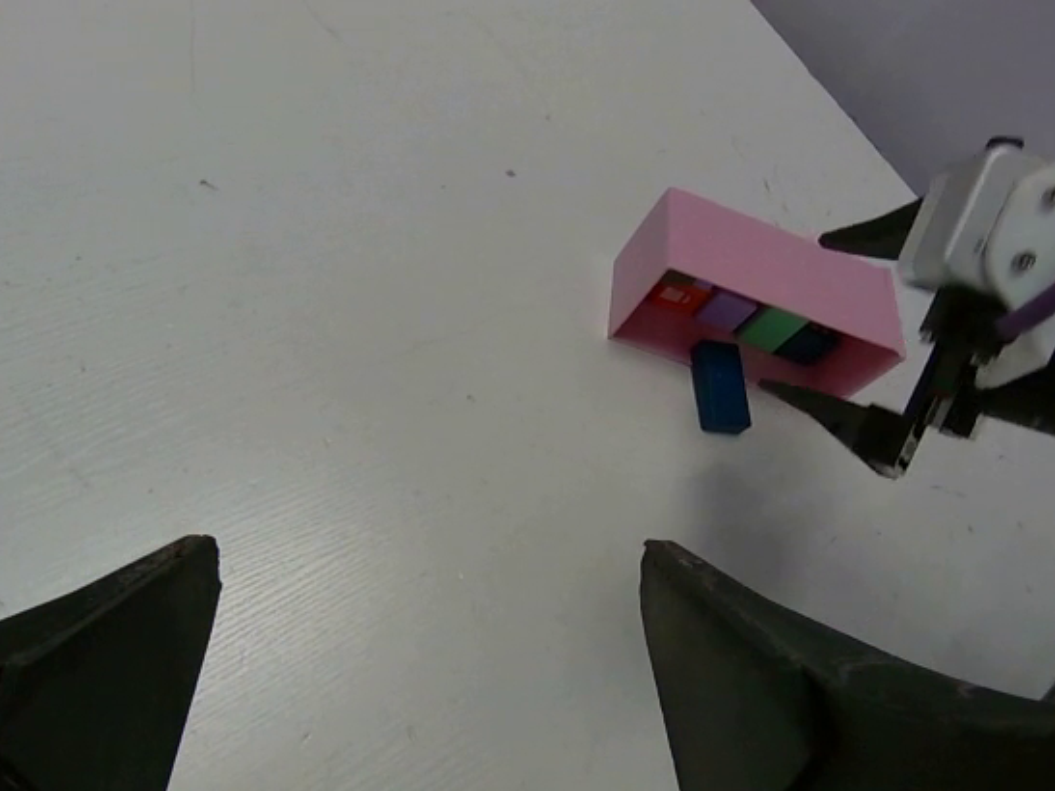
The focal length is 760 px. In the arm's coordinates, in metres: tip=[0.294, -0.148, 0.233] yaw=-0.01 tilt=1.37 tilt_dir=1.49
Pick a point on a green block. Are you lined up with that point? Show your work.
Green block: pixel (772, 327)
Going straight down, the gripper lands at: (280, 723)
Offset right in the image ≈ 0.268 m
Offset up in the image ≈ 0.241 m
Image right, in the arm's axes = (cos(yaw), sin(yaw)) = (cos(-0.01), sin(-0.01)) = (1.000, -0.010)
Image up, in the arm's axes = (-sin(yaw), cos(yaw)) = (0.010, 1.000)
Move = offset right * image right + offset up * image up = 0.268 * (1.000, -0.010) + 0.241 * (0.010, 1.000) = (0.270, 0.238) m
Goal = tip + move = (0.294, -0.148) + (0.270, 0.238) = (0.564, 0.090) m
Distance to move = sqrt(0.270^2 + 0.238^2) = 0.360 m
Lined up (within 0.02 m)? 0.360 >= 0.02, so no
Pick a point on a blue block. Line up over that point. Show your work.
Blue block: pixel (712, 357)
Going straight down, the gripper lands at: (280, 723)
Offset right in the image ≈ 0.248 m
Offset up in the image ≈ 0.236 m
Image right, in the arm's axes = (cos(yaw), sin(yaw)) = (cos(-0.01), sin(-0.01)) = (1.000, -0.010)
Image up, in the arm's axes = (-sin(yaw), cos(yaw)) = (0.010, 1.000)
Move = offset right * image right + offset up * image up = 0.248 * (1.000, -0.010) + 0.236 * (0.010, 1.000) = (0.250, 0.234) m
Goal = tip + move = (0.294, -0.148) + (0.250, 0.234) = (0.544, 0.086) m
Distance to move = sqrt(0.250^2 + 0.234^2) = 0.342 m
Lined up before moving (within 0.02 m)? 0.342 >= 0.02, so no
